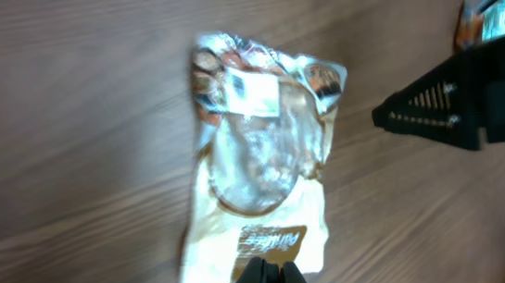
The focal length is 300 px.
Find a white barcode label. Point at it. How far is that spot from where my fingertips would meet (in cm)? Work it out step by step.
Where the fingertips would meet: at (272, 273), depth ≈ 9.5 cm
White barcode label: at (250, 87), depth ≈ 27.8 cm
Forward = object depth − fingertip depth = 27.8 − 9.5 = 18.3 cm
Right of the fingertips ≈ -2.2 cm
Down from the fingertips ≈ -10.7 cm
Total distance = √(forward² + right² + down²) = √(18.3² + (-2.2)² + (-10.7)²) = 21.3 cm
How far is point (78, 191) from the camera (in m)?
0.239
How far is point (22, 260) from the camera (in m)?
0.226
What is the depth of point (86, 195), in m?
0.241
